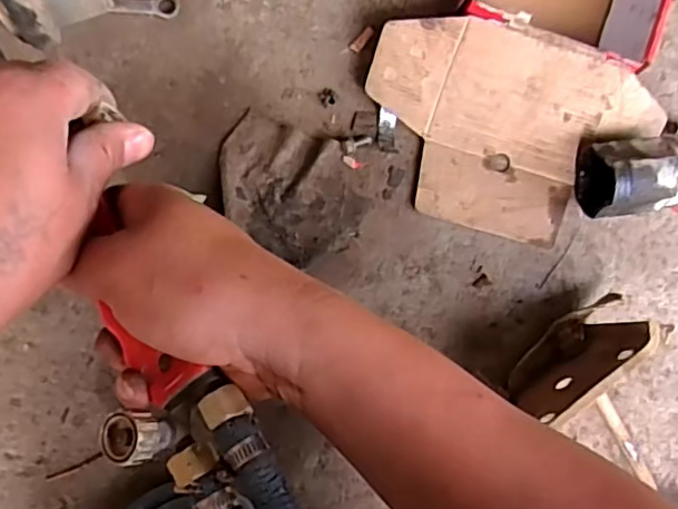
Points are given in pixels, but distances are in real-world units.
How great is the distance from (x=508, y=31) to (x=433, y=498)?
19.69 inches

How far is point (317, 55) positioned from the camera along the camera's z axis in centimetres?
66.2

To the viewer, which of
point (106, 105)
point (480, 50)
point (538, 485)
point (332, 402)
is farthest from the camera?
point (480, 50)

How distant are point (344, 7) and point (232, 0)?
11.2 cm

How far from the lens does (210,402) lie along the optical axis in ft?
0.870

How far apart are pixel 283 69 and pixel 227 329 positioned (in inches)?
18.29

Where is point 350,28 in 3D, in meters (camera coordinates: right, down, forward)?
(0.010, -0.224, 0.670)

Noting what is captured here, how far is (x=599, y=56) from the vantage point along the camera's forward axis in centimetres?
63.2

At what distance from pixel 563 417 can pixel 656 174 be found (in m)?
0.252

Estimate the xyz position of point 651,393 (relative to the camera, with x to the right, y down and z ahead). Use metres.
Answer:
(0.321, 0.145, 0.660)

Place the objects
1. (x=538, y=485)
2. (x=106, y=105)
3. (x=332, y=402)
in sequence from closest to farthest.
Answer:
1. (x=538, y=485)
2. (x=332, y=402)
3. (x=106, y=105)

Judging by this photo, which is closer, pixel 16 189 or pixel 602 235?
pixel 16 189

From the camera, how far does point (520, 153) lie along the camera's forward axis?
2.205ft

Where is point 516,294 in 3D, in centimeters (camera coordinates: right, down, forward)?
(18.0, 4.3, 66.0)

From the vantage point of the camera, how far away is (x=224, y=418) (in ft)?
0.859

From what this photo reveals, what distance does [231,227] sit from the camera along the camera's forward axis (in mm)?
265

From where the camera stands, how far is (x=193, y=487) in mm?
264

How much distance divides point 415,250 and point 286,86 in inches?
8.17

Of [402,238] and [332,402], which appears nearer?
[332,402]

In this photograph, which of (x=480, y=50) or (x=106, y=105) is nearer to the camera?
(x=106, y=105)

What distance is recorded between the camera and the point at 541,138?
66.7cm

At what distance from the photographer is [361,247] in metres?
0.647

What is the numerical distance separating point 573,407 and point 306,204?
308 millimetres
